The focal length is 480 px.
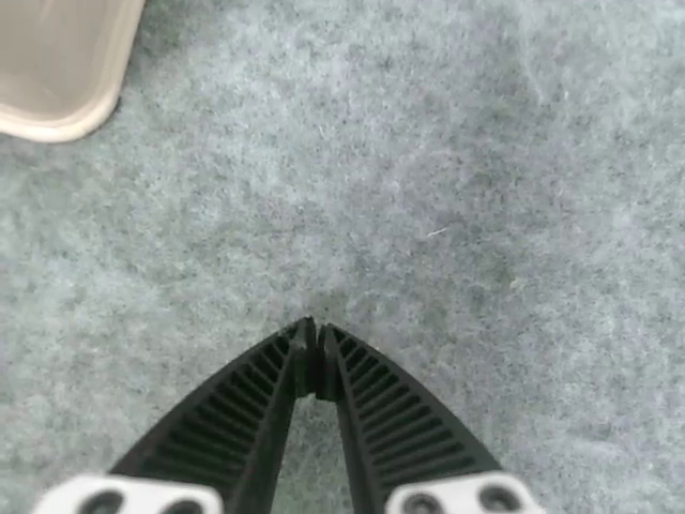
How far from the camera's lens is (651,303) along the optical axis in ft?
0.556

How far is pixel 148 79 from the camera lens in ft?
0.481

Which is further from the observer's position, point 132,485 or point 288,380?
point 288,380

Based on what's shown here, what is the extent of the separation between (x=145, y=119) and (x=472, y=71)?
0.107m

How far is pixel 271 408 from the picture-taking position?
95 millimetres

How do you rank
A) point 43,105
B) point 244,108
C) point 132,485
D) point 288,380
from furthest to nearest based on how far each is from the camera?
point 244,108 → point 43,105 → point 288,380 → point 132,485

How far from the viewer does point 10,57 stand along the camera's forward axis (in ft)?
0.351

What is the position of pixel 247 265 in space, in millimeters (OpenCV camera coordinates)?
(-32, 2, 145)

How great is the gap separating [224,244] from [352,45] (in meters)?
0.077

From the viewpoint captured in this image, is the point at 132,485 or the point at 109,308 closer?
the point at 132,485

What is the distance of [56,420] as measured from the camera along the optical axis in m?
0.132

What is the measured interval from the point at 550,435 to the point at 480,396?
27mm

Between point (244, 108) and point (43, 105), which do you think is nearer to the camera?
point (43, 105)

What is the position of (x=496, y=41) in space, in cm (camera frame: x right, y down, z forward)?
(4.9, -7.5, 16.8)

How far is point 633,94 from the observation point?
0.175 meters

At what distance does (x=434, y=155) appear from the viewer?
0.161m

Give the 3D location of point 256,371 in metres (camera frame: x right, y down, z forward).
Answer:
(-0.021, 0.025, 0.106)

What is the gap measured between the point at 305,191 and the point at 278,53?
0.148 ft

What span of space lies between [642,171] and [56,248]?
19.3cm

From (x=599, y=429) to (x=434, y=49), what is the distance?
0.453ft

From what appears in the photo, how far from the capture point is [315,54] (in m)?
0.156

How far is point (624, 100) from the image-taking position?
0.174 metres

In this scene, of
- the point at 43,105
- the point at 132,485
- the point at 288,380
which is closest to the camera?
the point at 132,485
